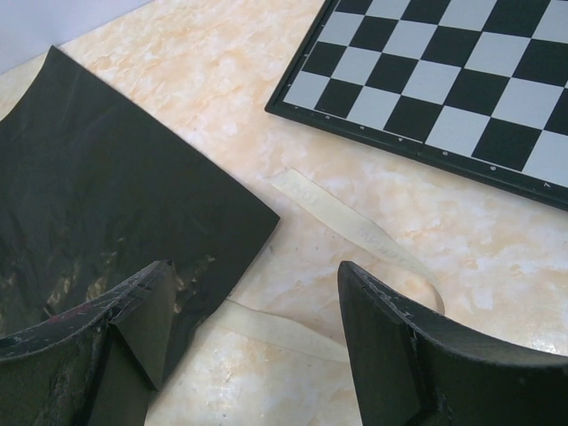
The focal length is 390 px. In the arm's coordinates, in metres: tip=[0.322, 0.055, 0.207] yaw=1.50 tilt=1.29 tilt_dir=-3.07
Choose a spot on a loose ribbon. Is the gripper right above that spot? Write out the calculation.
Loose ribbon: at (353, 229)
Where the gripper would land: (360, 321)
Error right in the picture ≈ 0.001 m
Error up in the picture ≈ 0.078 m
Picture right, in the arm's axes = (cos(yaw), sin(yaw)) = (cos(1.50), sin(1.50)) = (0.071, 0.997)
Picture up, in the arm's axes = (-sin(yaw), cos(yaw)) = (-0.997, 0.071)
Move = error right × picture right + error up × picture up = 0.001 × (0.071, 0.997) + 0.078 × (-0.997, 0.071) = (-0.078, 0.007) m
Goal = tip + move = (0.322, 0.055) + (-0.078, 0.007) = (0.244, 0.062) m
Length of the move = √((-0.078)² + 0.007²) = 0.078 m
Lined up (within 0.02 m)? 0.078 ≥ 0.02, so no
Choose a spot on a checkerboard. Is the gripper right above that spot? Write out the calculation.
Checkerboard: at (491, 80)
Where the gripper would land: (360, 321)
Error right in the picture ≈ 0.125 m
Error up in the picture ≈ 0.175 m
Picture right, in the arm's axes = (cos(yaw), sin(yaw)) = (cos(1.50), sin(1.50)) = (0.071, 0.997)
Picture up, in the arm's axes = (-sin(yaw), cos(yaw)) = (-0.997, 0.071)
Move = error right × picture right + error up × picture up = 0.125 × (0.071, 0.997) + 0.175 × (-0.997, 0.071) = (-0.166, 0.137) m
Goal = tip + move = (0.322, 0.055) + (-0.166, 0.137) = (0.156, 0.192) m
Length of the move = √((-0.166)² + 0.137²) = 0.215 m
Lined up (within 0.02 m)? 0.215 ≥ 0.02, so no
